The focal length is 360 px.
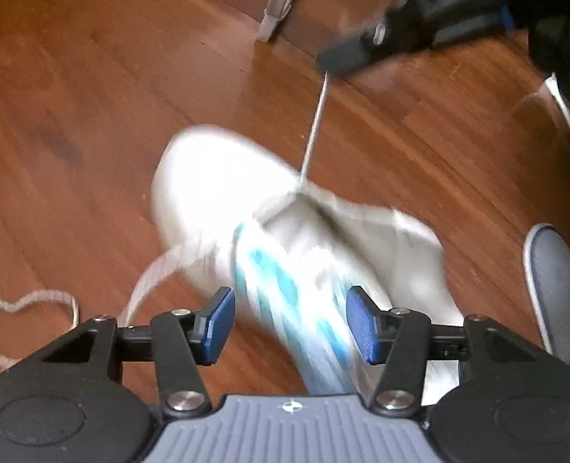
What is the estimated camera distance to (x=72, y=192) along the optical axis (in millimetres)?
243

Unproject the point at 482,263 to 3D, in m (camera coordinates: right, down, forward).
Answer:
(0.201, 0.035, 0.324)

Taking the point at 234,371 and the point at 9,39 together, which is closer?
the point at 234,371

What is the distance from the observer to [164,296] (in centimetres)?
23.2

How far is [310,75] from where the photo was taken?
0.370 meters

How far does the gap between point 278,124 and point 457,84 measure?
0.324 meters

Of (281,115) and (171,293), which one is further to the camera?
(281,115)

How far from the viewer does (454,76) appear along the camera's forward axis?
18.46 inches

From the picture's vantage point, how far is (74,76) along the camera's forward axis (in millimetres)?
289

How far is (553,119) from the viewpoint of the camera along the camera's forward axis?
21.12 inches

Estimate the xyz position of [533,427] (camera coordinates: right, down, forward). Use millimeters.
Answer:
(40, 33, 41)

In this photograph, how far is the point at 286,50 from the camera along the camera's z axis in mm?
381

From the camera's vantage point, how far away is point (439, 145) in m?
0.381

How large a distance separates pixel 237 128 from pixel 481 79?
44.7 centimetres

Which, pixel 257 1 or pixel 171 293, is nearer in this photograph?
pixel 171 293

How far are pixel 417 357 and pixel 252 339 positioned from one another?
0.562ft

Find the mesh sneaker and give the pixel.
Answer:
(218, 188)

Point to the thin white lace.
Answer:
[312, 135]

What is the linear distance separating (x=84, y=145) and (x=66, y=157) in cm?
2.0
